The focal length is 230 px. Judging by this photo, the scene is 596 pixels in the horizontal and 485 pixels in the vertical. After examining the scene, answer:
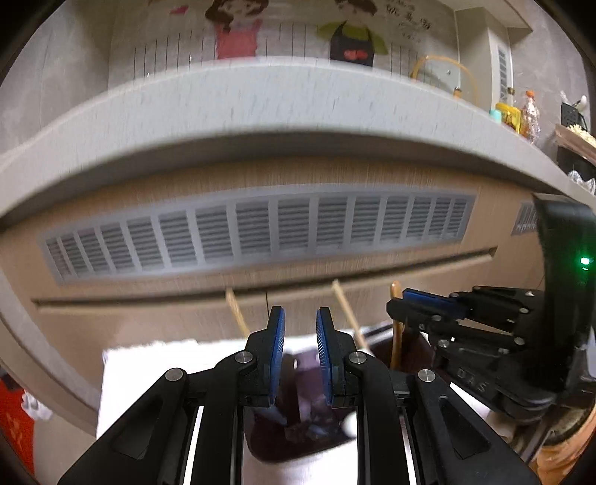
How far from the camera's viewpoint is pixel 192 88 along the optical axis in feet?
0.370

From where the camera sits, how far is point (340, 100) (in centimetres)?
13.9

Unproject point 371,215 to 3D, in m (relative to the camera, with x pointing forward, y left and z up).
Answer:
(0.228, -0.075, 0.038)

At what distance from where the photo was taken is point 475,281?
0.360m

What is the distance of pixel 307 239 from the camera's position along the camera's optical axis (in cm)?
22.8

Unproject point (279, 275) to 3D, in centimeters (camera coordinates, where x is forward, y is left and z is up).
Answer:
(24.5, 2.2, -2.5)

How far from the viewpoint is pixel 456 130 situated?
16.5 centimetres

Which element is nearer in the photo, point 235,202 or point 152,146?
point 152,146

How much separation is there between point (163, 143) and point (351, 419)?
25.3 cm

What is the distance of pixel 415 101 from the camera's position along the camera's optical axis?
14.6 centimetres

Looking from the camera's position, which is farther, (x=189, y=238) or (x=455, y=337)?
(x=189, y=238)

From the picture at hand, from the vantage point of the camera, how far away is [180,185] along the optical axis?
17.2cm

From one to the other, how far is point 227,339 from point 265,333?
23.1 centimetres

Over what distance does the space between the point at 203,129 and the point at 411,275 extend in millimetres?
310

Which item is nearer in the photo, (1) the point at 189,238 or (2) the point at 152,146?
(2) the point at 152,146

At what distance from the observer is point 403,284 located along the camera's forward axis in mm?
307

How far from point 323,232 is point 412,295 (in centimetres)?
10.9
